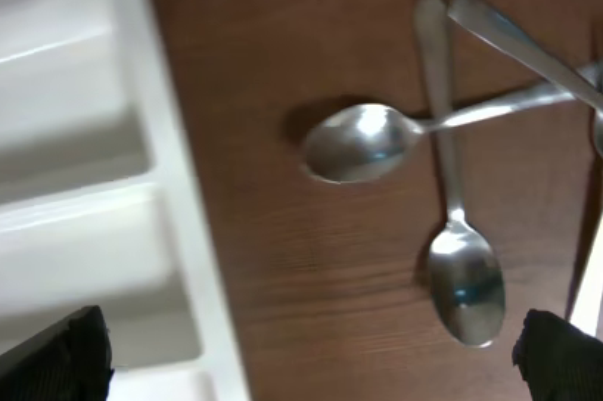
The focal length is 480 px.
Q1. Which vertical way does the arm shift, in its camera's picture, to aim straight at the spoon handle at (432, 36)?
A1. up

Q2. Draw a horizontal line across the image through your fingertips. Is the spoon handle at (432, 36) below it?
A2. no

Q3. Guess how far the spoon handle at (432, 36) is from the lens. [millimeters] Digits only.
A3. 263

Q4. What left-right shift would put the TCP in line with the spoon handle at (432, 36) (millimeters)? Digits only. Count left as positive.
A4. -65

